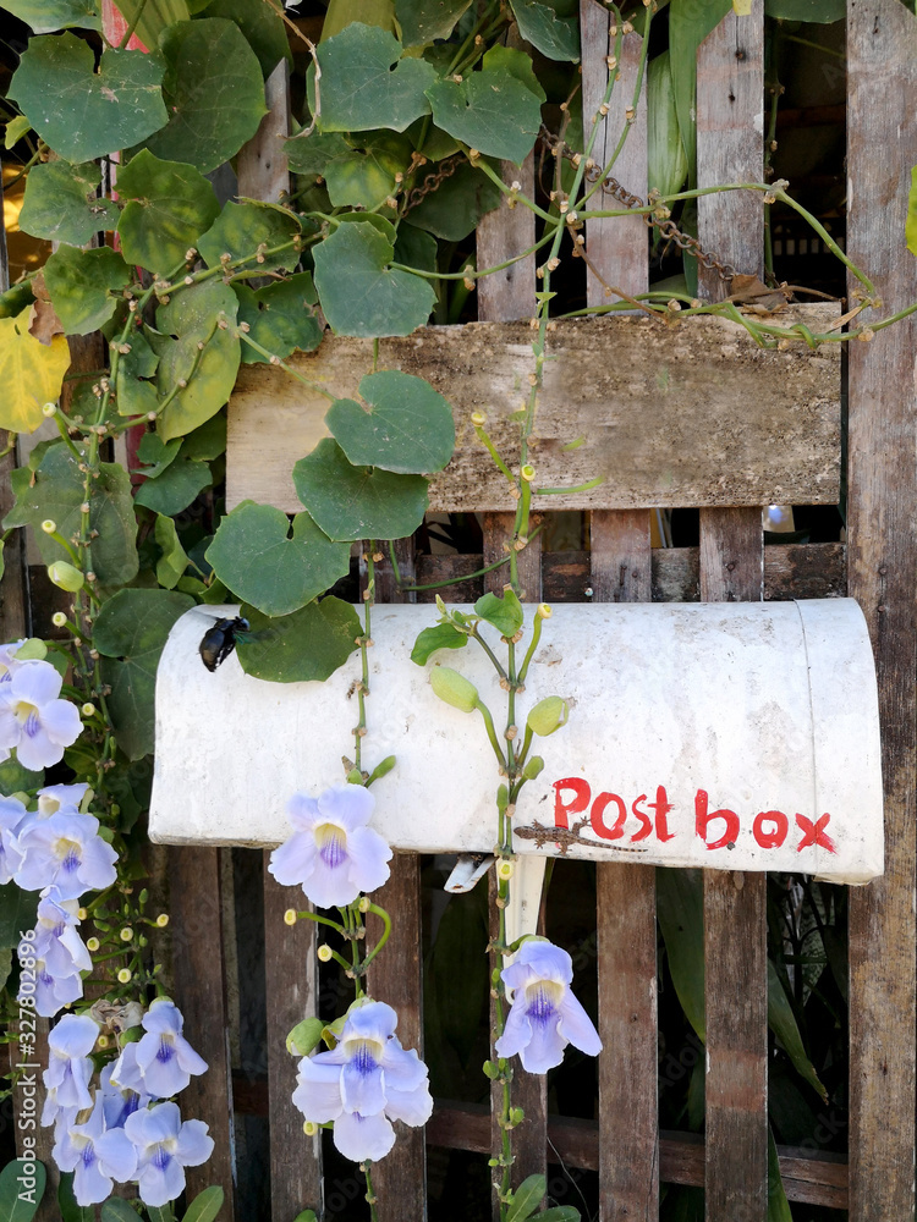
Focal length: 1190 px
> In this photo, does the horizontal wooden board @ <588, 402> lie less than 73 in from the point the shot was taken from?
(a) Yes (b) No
a
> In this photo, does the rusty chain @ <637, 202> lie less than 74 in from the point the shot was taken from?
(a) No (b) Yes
b
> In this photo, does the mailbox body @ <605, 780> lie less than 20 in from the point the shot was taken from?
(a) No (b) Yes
a
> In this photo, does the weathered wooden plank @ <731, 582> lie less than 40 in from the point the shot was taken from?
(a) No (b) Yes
b
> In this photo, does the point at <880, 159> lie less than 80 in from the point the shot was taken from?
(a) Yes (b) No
a
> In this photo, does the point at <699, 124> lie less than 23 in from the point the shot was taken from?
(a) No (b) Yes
a
